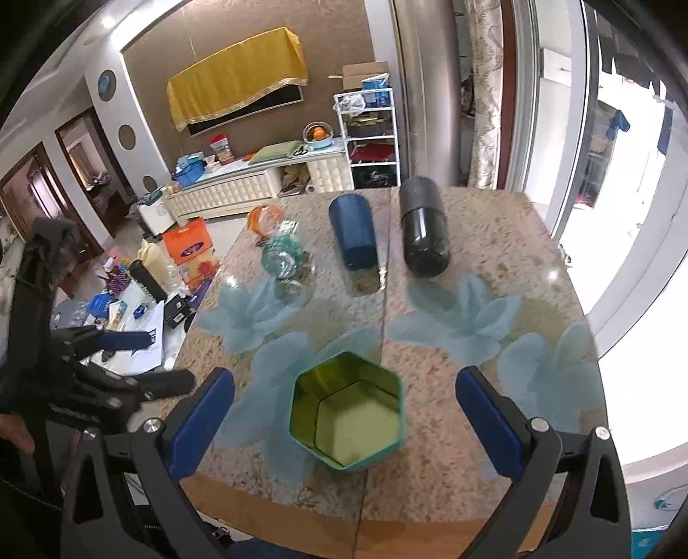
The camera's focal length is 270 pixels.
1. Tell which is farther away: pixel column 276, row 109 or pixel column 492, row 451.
pixel column 276, row 109
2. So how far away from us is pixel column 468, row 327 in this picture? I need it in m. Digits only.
0.304
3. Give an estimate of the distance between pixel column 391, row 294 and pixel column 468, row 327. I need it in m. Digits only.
0.113
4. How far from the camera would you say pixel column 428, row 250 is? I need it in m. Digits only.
0.319
